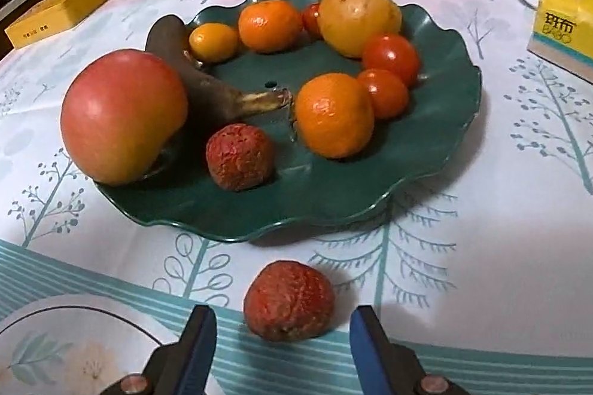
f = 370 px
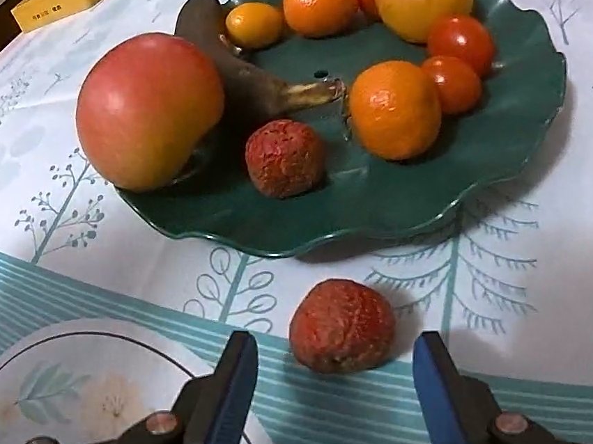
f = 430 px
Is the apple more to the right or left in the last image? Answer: left
